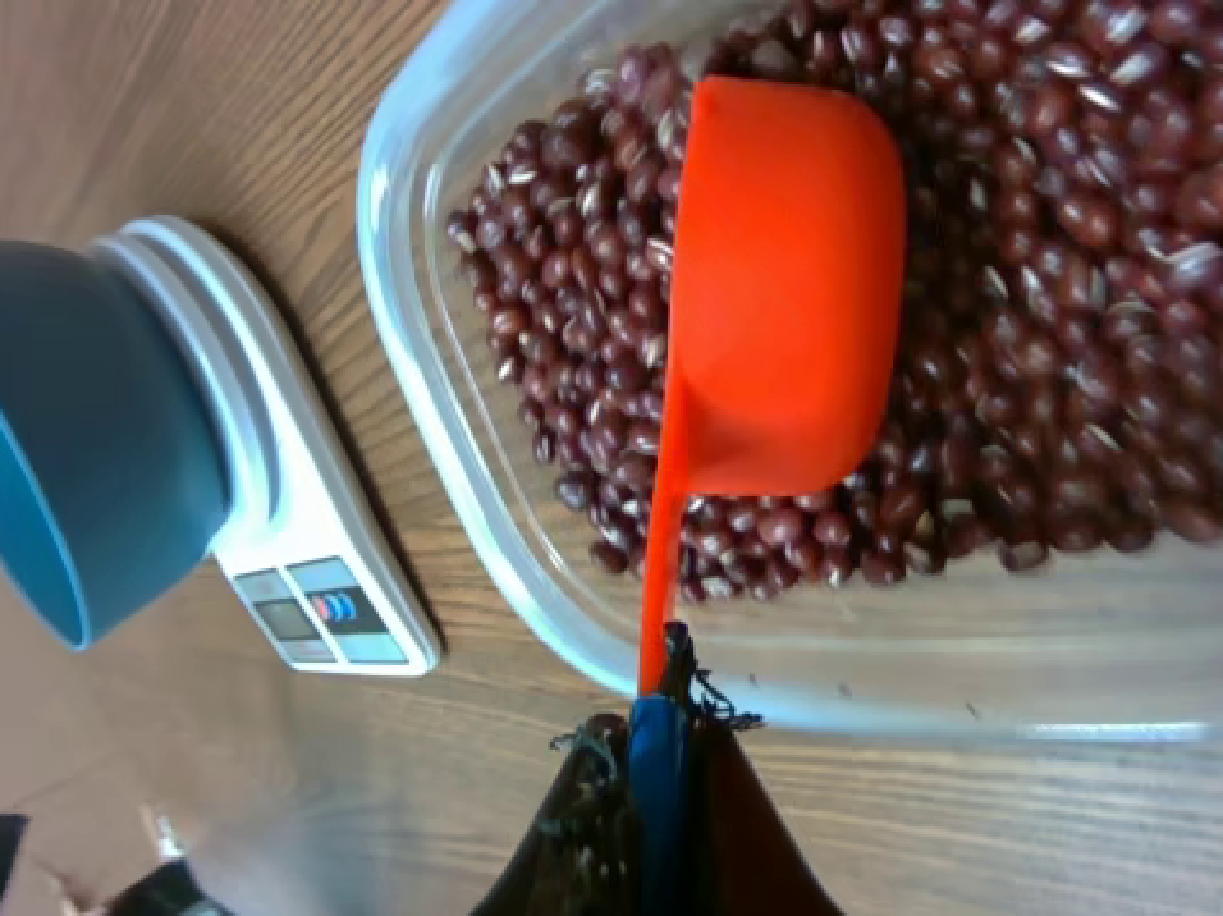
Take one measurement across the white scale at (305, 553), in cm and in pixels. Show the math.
True size ≈ 21.6 cm
Edge pixels: (139, 220), (367, 675)
Size in pixels = √((367 - 139)² + (675 - 220)²) = 509 px
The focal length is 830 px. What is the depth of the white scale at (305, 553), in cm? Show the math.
Depth = focal length · true size / size in pixels = 830 · 21.6 / 509 = 35.2 cm
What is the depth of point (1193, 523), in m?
0.11
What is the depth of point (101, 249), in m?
0.32
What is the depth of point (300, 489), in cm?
33.3
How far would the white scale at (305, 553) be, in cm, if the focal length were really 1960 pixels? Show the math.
Depth = focal length · true size / size in pixels = 1960 · 21.6 / 509 = 83.2 cm
